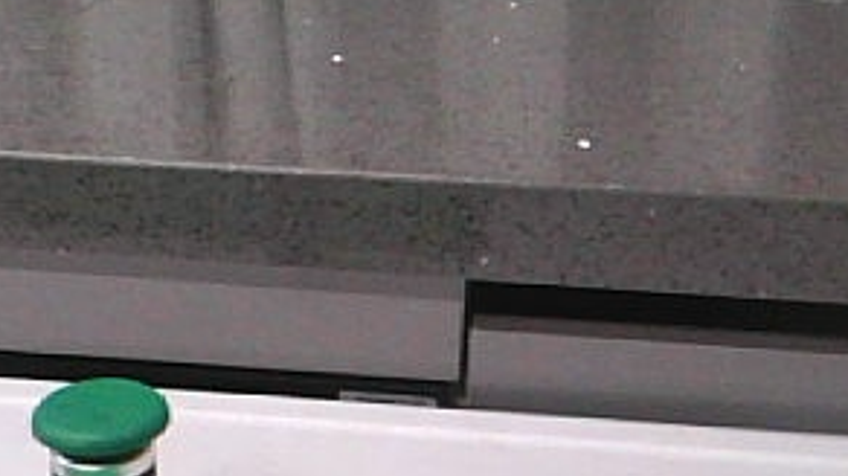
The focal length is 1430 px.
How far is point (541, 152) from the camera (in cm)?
54.2
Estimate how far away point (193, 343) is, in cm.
57.5
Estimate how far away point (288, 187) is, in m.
0.522
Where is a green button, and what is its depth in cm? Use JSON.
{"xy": [94, 419], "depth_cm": 39.1}
